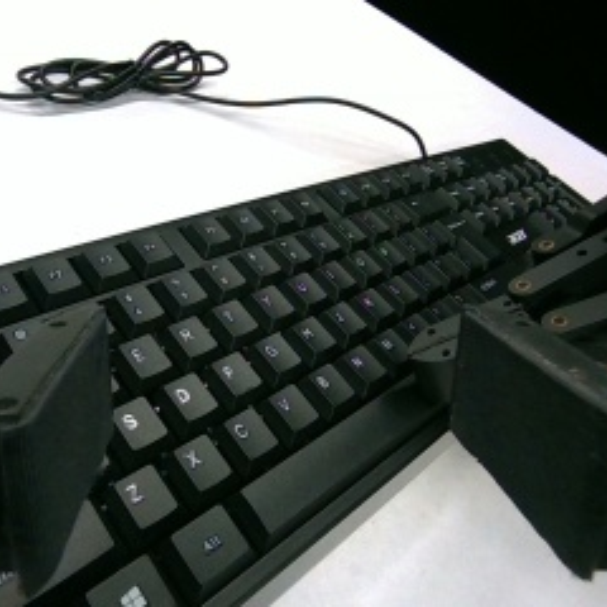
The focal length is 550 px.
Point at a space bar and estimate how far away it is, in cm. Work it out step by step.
Position in the image: (319, 471)
Opposite edges: (317, 438), (351, 482)
Span in pixels = sqrt((351 - 317)^2 + (482 - 438)^2) = 56 px
Actual span: about 1.7 cm
Depth = focal length * actual span / span in pixels = 550 * 1.7 / 56 = 16.7 cm
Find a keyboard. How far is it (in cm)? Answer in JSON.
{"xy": [271, 297], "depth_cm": 20.8}
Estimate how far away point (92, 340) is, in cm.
9.0
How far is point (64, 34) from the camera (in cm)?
35.5
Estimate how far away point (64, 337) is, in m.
0.09
